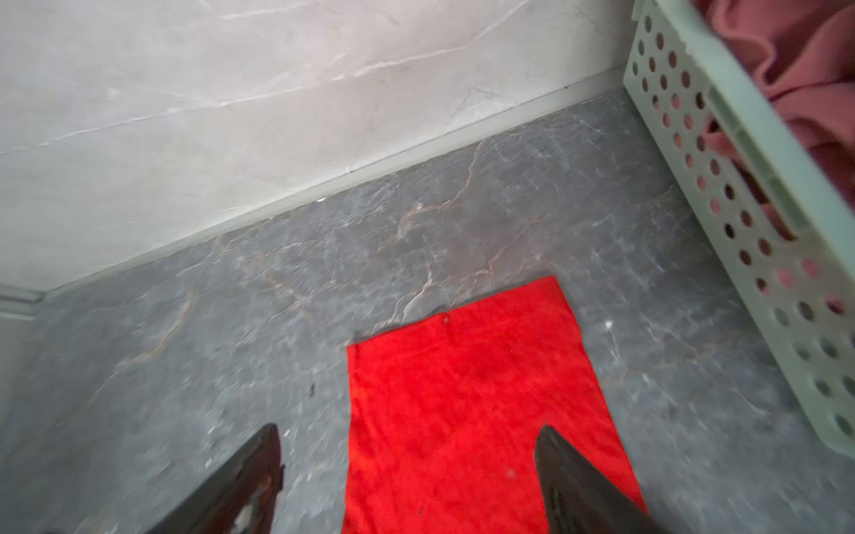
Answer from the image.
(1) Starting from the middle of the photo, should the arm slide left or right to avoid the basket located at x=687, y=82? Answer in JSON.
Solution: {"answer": "left"}
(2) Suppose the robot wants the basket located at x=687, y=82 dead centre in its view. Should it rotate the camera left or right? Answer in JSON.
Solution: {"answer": "right"}
